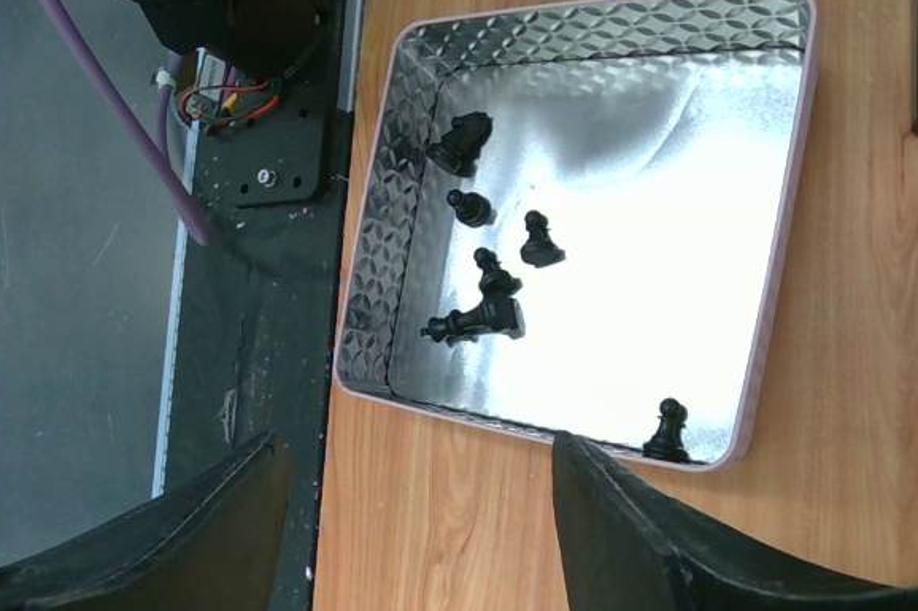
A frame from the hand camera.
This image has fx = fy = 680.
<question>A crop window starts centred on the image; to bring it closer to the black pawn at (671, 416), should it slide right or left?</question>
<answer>Right.</answer>
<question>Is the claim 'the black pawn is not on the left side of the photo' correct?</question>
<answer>Yes.</answer>
